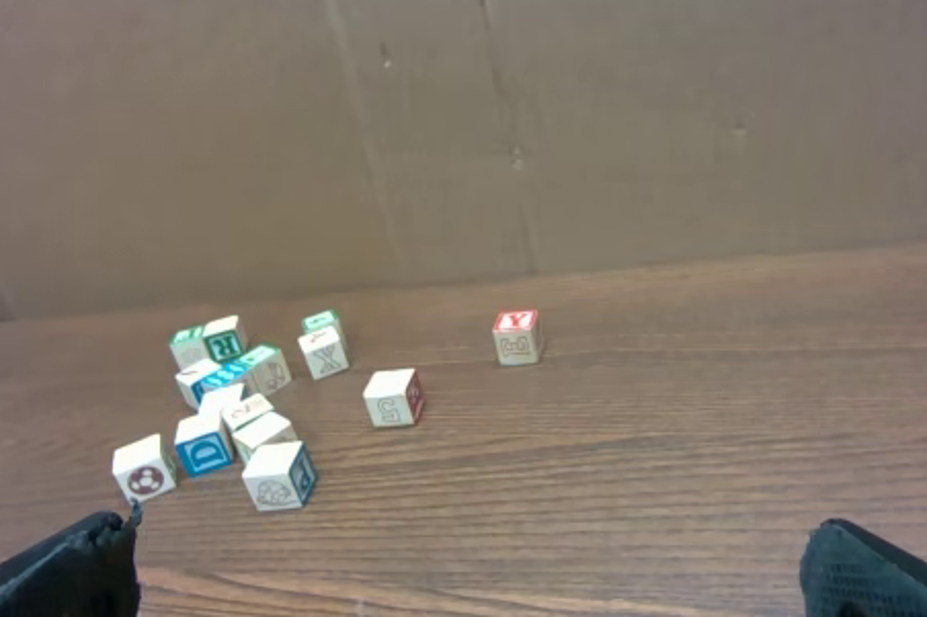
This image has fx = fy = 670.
If one person said the green-faced cube at 226,339 is left of the hammer-print cube at 517,331 and another said the hammer-print cube at 517,331 is left of the green-faced cube at 226,339, which claim would be right, the second claim or the first claim? The first claim.
Taking horizontal pixel position as a number rising toward the right, does the hammer-print cube at 517,331 score higher than the small pale cube at 279,476? Yes.
Imagine arms parked at each side of the frame. Which arm, right or left, would need to stretch more to reach the small pale cube at 279,476? Right.
